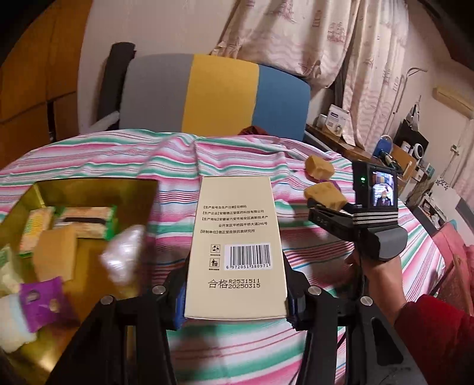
Q1. Looking at the box at pixel 236,272, how wide is it, in cm? No need to be exact.
A1. 5 centimetres.

Q2. Work out how far the box at pixel 236,272 is from the camera's viewpoint. Use cm. No need to be exact.
A2. 9 centimetres.

Q3. Calculate the distance from the yellow sponge at pixel 325,193 to the box at pixel 236,272. Use cm. No need to be exact.
A3. 29 centimetres.

